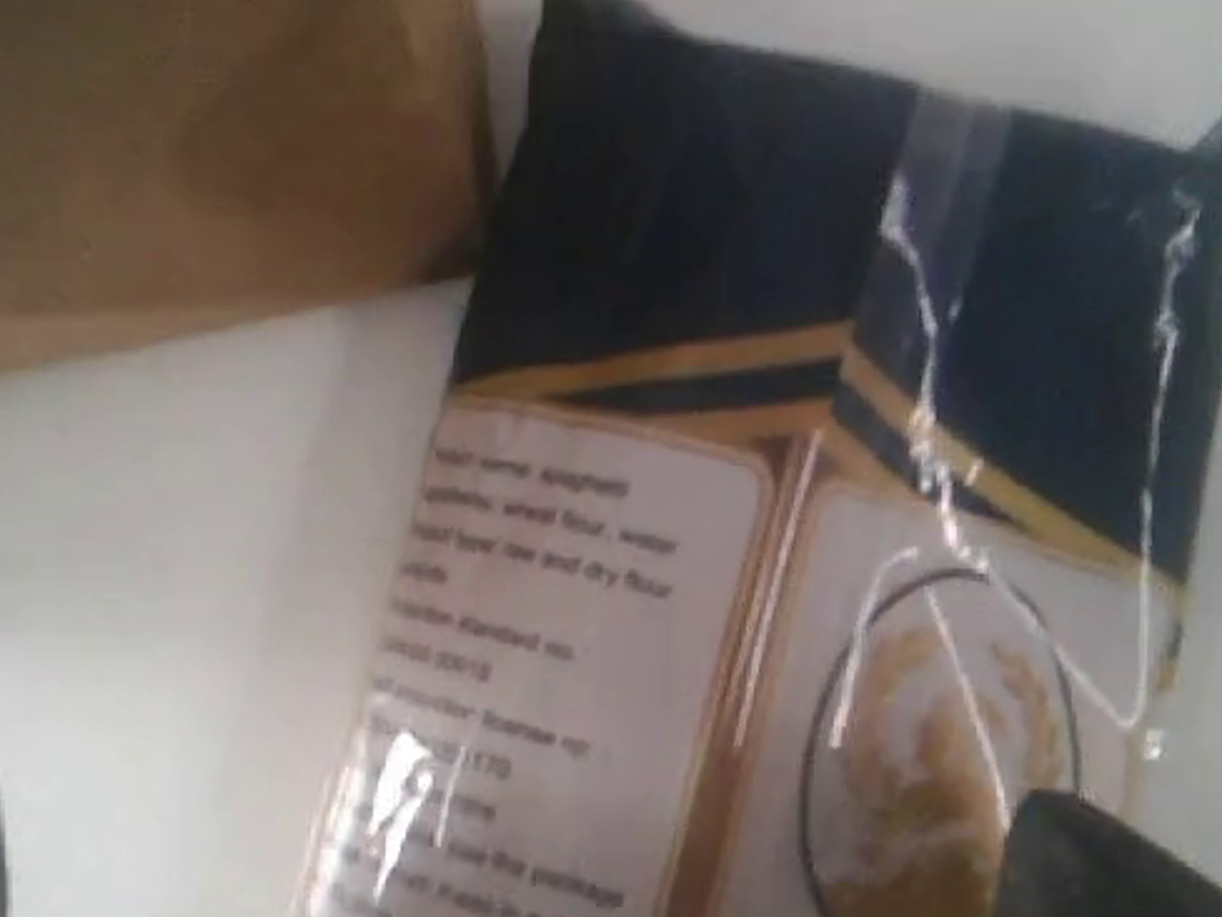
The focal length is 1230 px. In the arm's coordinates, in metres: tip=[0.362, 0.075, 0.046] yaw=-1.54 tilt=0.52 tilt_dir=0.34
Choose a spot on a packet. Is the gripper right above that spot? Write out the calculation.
Packet: at (802, 392)
Going straight down, the gripper lands at: (518, 851)
Offset right in the image: about 0.029 m
Offset up in the image: about 0.048 m
Image right, in the arm's axes = (cos(yaw), sin(yaw)) = (cos(-1.54), sin(-1.54)) = (0.031, -1.000)
Image up, in the arm's axes = (-sin(yaw), cos(yaw)) = (1.000, 0.031)
Move = offset right * image right + offset up * image up = 0.029 * (0.031, -1.000) + 0.048 * (1.000, 0.031) = (0.049, -0.028) m
Target = tip + move = (0.362, 0.075) + (0.049, -0.028) = (0.411, 0.047) m
Distance to move = sqrt(0.049^2 + (-0.028)^2) = 0.056 m
Lined up (within 0.02 m)? 0.056 >= 0.02, so no
